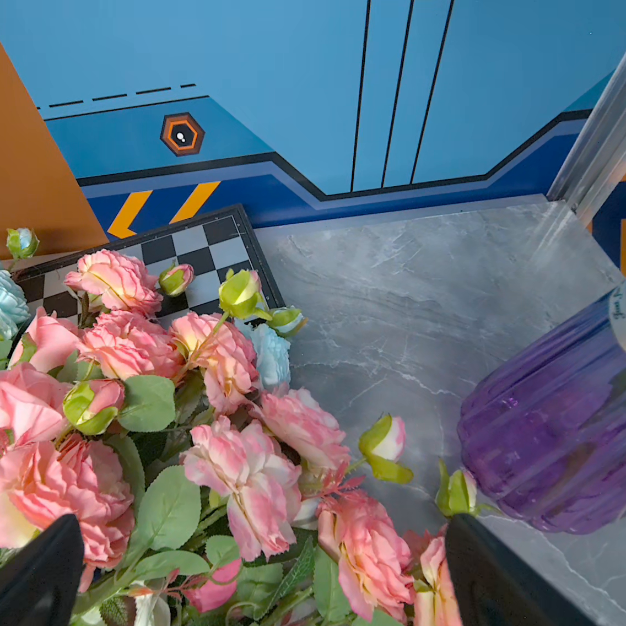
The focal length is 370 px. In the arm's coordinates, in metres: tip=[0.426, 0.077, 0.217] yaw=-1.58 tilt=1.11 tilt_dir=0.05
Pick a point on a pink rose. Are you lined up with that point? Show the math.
Pink rose: pixel (45, 483)
Spot straight below the gripper: (295, 581)
Gap right in the image ≈ -0.113 m
Gap up in the image ≈ 0.031 m
Image right, in the arm's axes = (cos(yaw), sin(yaw)) = (cos(-1.58), sin(-1.58)) = (-0.009, -1.000)
Image up, in the arm's axes = (-sin(yaw), cos(yaw)) = (1.000, -0.009)
Move = gap right · image right + gap up · image up = -0.113 · (-0.009, -1.000) + 0.031 · (1.000, -0.009) = (0.032, 0.113) m
New position = tip + move = (0.426, 0.077) + (0.032, 0.113) = (0.458, 0.190) m
Length of the move = √(0.032² + 0.113²) = 0.117 m
Lined up (within 0.02 m)? 0.117 ≥ 0.02, so no
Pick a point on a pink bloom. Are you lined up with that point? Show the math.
Pink bloom: pixel (232, 462)
Spot straight below the gripper: (295, 581)
Gap right in the image ≈ -0.026 m
Gap up in the image ≈ 0.043 m
Image right, in the arm's axes = (cos(yaw), sin(yaw)) = (cos(-1.58), sin(-1.58)) = (-0.009, -1.000)
Image up, in the arm's axes = (-sin(yaw), cos(yaw)) = (1.000, -0.009)
Move = gap right · image right + gap up · image up = -0.026 · (-0.009, -1.000) + 0.043 · (1.000, -0.009) = (0.043, 0.026) m
New position = tip + move = (0.426, 0.077) + (0.043, 0.026) = (0.469, 0.103) m
Length of the move = √(0.043² + 0.026²) = 0.050 m
Lined up (within 0.02 m)? 0.050 ≥ 0.02, so no
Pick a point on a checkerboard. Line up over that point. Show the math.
Checkerboard: pixel (210, 242)
Spot straight below the gripper: (295, 581)
Gap right in the image ≈ -0.081 m
Gap up in the image ≈ 0.291 m
Image right, in the arm's axes = (cos(yaw), sin(yaw)) = (cos(-1.58), sin(-1.58)) = (-0.009, -1.000)
Image up, in the arm's axes = (-sin(yaw), cos(yaw)) = (1.000, -0.009)
Move = gap right · image right + gap up · image up = -0.081 · (-0.009, -1.000) + 0.291 · (1.000, -0.009) = (0.292, 0.078) m
New position = tip + move = (0.426, 0.077) + (0.292, 0.078) = (0.718, 0.155) m
Length of the move = √(0.292² + 0.078²) = 0.302 m
Lined up already (within 0.02 m)? 0.302 ≥ 0.02, so no
